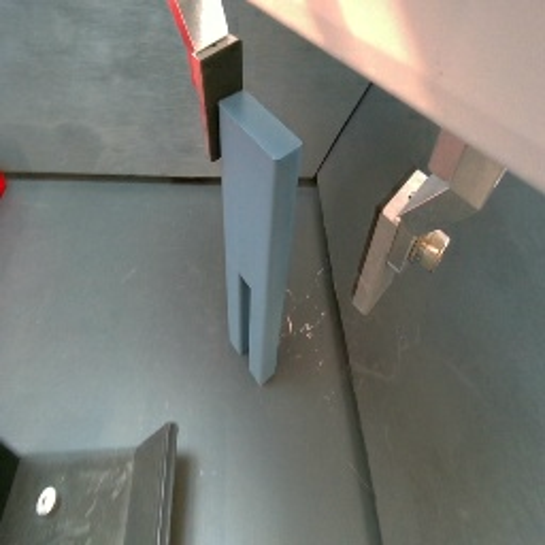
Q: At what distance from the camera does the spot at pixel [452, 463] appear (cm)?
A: roughly 18.0 cm
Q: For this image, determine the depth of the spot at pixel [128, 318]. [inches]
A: roughly 10.4 in
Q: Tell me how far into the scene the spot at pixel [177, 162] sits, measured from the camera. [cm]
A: roughly 33.7 cm
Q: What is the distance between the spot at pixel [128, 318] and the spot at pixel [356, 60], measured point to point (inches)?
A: roughly 9.3 in
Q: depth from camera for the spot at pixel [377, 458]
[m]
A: roughly 0.207 m
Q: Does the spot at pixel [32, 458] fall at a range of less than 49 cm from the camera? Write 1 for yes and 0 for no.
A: 1
